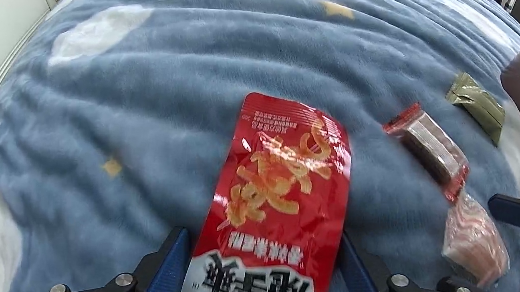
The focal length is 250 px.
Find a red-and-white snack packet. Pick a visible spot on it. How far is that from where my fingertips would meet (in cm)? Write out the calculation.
Where the fingertips would meet: at (259, 230), depth ≈ 13.1 cm
Red-and-white snack packet: at (273, 216), depth ≈ 10.6 cm
Ahead = object depth − fingertip depth = 10.6 − 13.1 = -2.5 cm
Right of the fingertips ≈ 0.6 cm
Down from the fingertips ≈ -1.3 cm
Total distance = √(ahead² + right² + down²) = √((-2.5)² + 0.6² + (-1.3)²) = 2.9 cm
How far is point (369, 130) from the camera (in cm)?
12.9
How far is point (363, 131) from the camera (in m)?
0.129
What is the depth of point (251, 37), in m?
0.163
